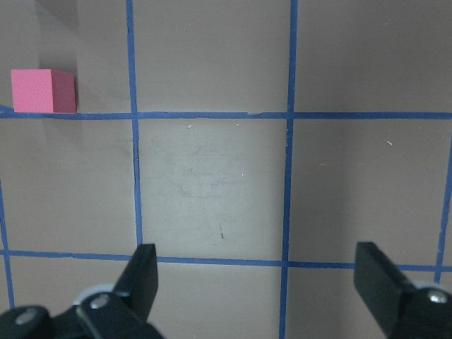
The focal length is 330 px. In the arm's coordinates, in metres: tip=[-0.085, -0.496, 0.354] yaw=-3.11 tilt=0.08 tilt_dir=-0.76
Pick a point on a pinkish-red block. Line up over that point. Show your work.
Pinkish-red block: pixel (41, 91)
Where the gripper would land: (257, 159)
Error right in the image ~ -0.301 m
Error up in the image ~ 0.105 m
Image right, in the arm's axes = (cos(yaw), sin(yaw)) = (cos(-3.11), sin(-3.11)) = (-1.000, -0.032)
Image up, in the arm's axes = (-sin(yaw), cos(yaw)) = (0.032, -1.000)
Move = error right * image right + error up * image up = -0.301 * (-1.000, -0.032) + 0.105 * (0.032, -1.000) = (0.304, -0.095) m
New position = tip + move = (-0.085, -0.496) + (0.304, -0.095) = (0.219, -0.591) m
Distance to move = sqrt(0.304**2 + (-0.095)**2) = 0.318 m
Lined up already (within 0.02 m)? 0.318 >= 0.02, so no
